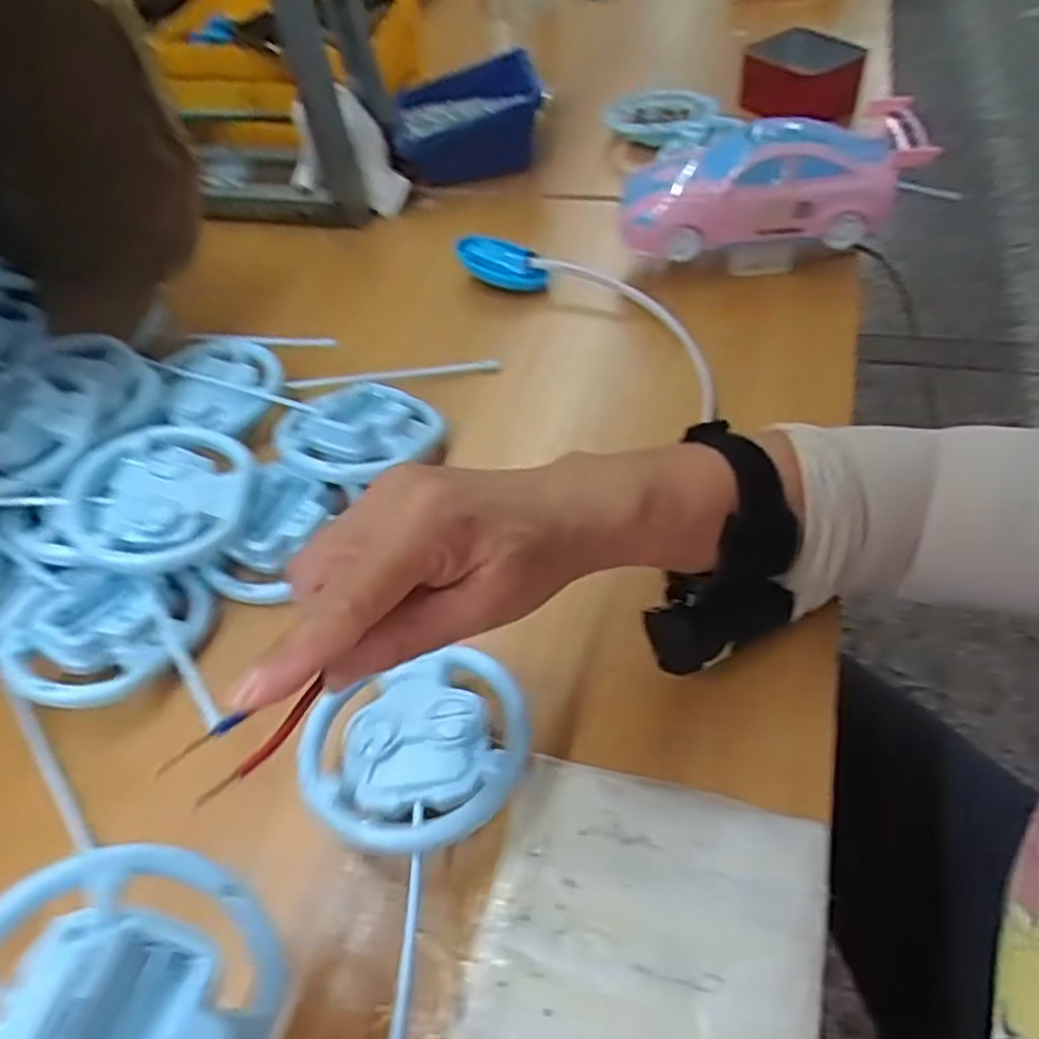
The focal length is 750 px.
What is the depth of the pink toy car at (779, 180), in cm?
54.5
